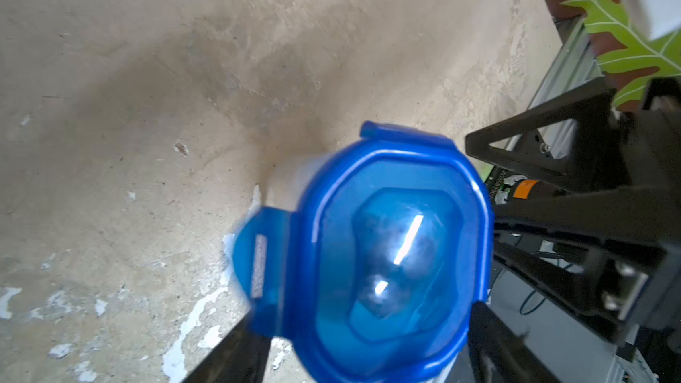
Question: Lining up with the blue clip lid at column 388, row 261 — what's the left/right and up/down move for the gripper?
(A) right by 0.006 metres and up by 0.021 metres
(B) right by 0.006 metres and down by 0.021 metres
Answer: A

